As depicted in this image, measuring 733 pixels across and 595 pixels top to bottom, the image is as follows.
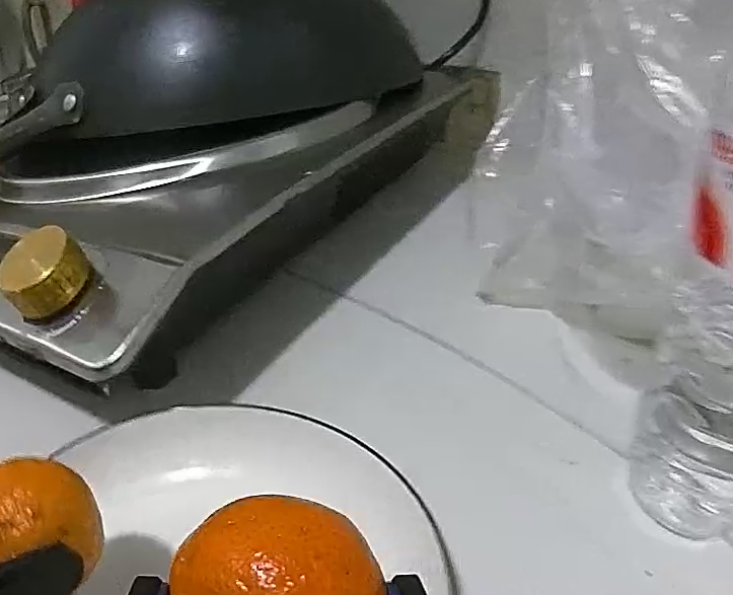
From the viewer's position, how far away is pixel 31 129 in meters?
0.347

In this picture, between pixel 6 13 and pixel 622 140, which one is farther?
pixel 6 13

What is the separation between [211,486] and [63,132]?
255 millimetres

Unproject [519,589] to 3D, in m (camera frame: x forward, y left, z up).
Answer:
(0.200, -0.058, -0.101)

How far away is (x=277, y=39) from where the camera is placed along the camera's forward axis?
1.183 feet

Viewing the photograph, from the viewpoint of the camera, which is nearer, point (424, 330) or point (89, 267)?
point (89, 267)

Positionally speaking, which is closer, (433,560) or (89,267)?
(433,560)

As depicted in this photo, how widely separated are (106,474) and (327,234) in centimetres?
24.4

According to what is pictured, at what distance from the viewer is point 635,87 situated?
218 millimetres

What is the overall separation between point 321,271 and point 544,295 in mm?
135

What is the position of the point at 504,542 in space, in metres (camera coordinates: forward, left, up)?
(0.218, -0.054, -0.090)

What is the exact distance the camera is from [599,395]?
285 millimetres

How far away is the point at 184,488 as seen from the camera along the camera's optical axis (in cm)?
22.7

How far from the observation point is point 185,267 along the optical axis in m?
0.241

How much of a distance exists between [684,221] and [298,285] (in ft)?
0.763

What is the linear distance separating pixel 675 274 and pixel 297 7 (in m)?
0.286

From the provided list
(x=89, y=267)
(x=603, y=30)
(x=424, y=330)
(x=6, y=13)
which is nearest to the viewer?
(x=603, y=30)

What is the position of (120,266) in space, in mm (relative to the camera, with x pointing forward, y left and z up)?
(253, 104, 16)

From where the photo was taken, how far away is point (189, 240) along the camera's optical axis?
26.1cm

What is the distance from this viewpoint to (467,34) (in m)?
0.514

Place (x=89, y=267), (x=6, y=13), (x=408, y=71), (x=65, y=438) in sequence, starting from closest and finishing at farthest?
1. (x=89, y=267)
2. (x=65, y=438)
3. (x=408, y=71)
4. (x=6, y=13)

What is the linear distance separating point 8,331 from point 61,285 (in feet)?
0.138

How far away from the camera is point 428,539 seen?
18.4cm
